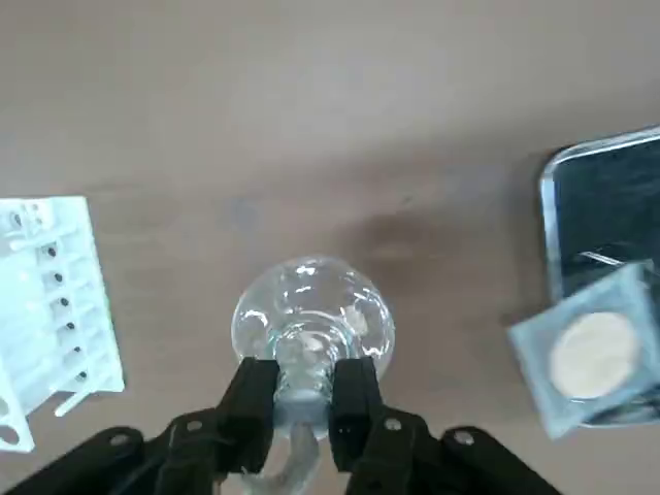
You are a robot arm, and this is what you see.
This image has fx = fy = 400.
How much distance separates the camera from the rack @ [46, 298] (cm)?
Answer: 41.3 cm.
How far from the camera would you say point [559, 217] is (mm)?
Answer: 335 mm.
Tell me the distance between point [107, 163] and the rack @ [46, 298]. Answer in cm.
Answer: 16.4 cm.
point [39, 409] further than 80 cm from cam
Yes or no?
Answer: No.
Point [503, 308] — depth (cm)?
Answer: 36.6 cm.
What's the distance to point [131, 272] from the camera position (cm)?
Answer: 40.2 cm.
